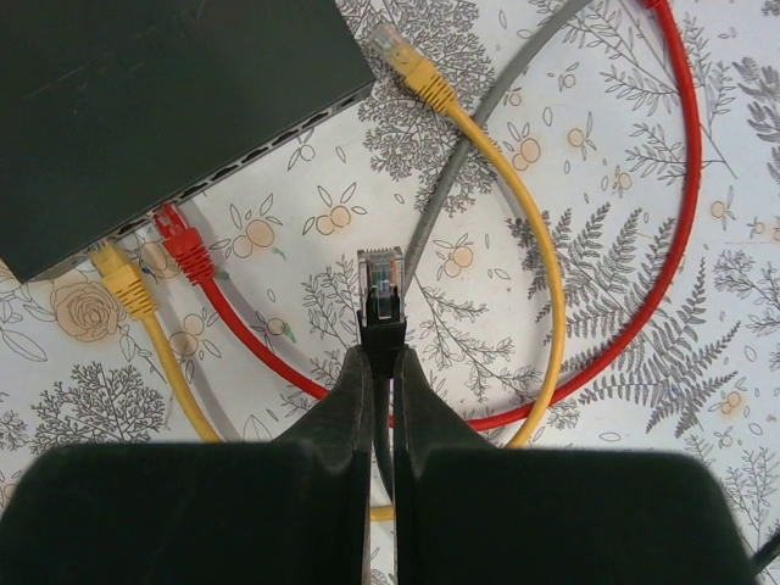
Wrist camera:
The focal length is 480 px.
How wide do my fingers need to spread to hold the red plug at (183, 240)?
Approx. 1.4cm
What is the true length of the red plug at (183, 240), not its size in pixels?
Approx. 3.4cm
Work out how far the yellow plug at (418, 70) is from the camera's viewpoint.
Approx. 20.0cm
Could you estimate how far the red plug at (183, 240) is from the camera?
Approx. 19.4cm
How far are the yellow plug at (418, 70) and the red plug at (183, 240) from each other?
Approx. 12.0cm
